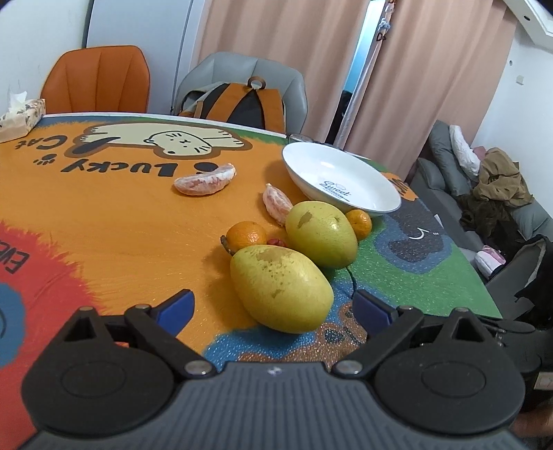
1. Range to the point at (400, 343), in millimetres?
70
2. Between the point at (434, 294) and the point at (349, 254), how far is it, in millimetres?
157
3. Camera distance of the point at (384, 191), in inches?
16.2
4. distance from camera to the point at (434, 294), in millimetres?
282
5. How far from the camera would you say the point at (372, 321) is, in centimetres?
11.5
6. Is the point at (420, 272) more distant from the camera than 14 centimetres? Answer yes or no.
Yes.
